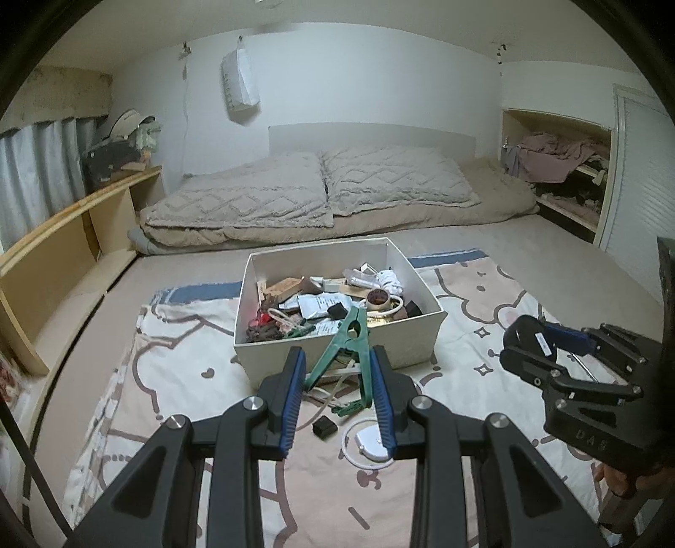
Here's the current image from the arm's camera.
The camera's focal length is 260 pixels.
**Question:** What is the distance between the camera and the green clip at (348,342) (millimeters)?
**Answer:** 121 mm.

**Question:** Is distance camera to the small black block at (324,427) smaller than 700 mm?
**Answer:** Yes.

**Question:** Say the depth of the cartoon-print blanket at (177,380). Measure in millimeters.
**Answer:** Approximately 372 mm.

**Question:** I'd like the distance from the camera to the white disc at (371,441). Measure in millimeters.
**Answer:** Around 287 mm.

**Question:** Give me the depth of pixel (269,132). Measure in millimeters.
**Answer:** Close to 1010 mm.

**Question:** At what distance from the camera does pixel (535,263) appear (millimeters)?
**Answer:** That's 681 mm.

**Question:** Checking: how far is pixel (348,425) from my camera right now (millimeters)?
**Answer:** It's roughly 322 mm from the lens.

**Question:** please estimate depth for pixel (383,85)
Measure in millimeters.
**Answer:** Looks like 966 mm.

